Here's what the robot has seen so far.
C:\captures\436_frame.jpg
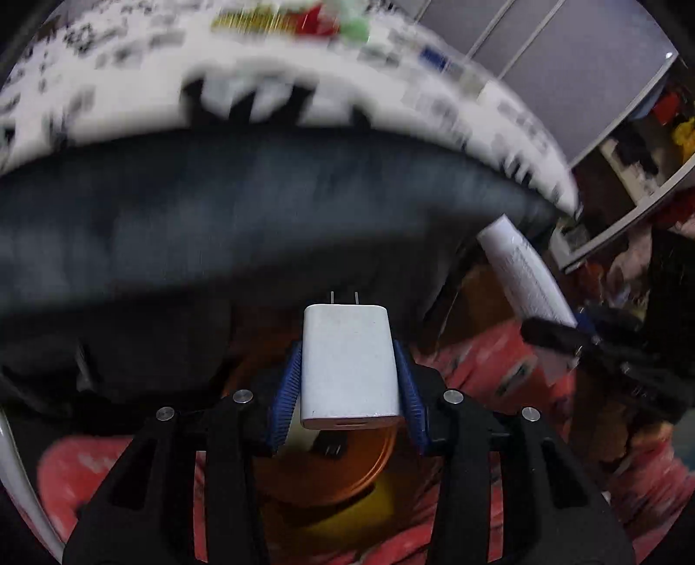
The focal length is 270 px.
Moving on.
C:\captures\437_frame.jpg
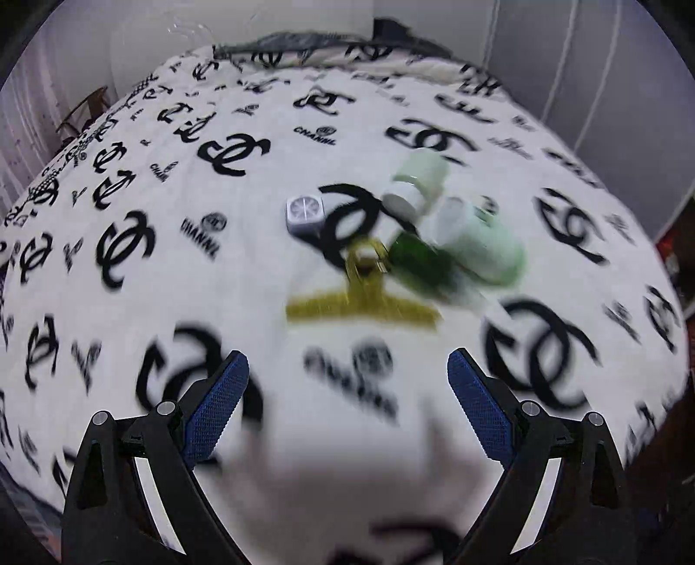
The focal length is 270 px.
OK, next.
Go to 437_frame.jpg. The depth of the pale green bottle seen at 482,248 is 7 inches.
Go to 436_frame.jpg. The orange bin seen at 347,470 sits 13 inches from the camera.
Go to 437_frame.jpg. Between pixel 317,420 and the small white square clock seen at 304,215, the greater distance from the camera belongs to the small white square clock seen at 304,215.
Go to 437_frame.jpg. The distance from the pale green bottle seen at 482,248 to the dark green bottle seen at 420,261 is 2 inches.
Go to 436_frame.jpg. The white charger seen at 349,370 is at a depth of 4 inches.
